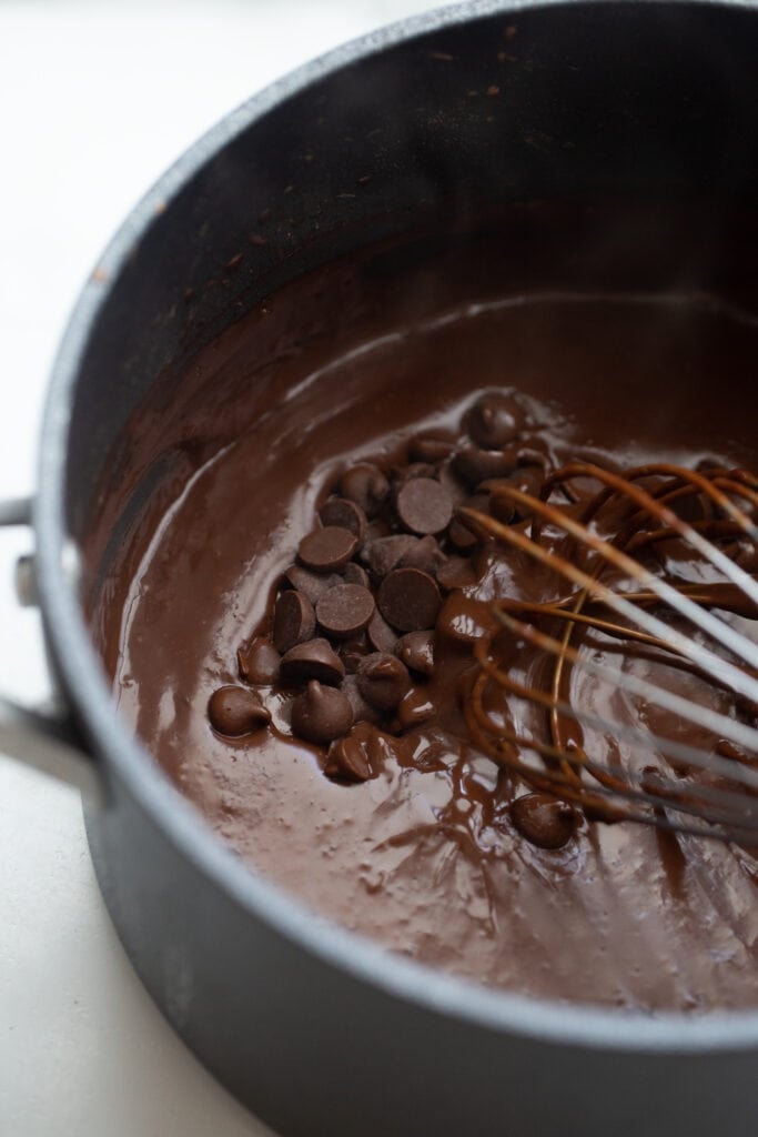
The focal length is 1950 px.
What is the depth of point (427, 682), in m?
0.309
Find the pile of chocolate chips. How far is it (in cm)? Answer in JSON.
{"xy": [379, 589], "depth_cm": 31.7}
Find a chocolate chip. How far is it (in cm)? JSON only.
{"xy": [543, 819], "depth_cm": 29.4}
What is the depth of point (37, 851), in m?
0.303
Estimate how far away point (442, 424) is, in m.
0.341
